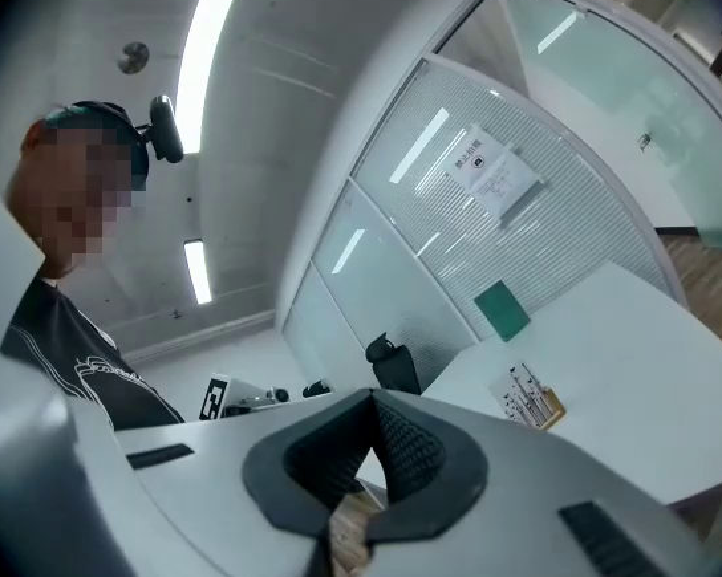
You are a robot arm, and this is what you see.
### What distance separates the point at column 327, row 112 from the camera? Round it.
1.7 metres.

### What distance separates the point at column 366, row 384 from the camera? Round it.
2.2 metres.

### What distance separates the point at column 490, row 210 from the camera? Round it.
0.9 metres.

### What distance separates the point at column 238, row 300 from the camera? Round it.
3.9 metres.

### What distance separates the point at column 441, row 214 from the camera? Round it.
1.2 metres.

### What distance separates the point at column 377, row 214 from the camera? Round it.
1.6 metres.

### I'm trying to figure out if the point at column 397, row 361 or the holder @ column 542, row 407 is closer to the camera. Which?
The holder @ column 542, row 407.

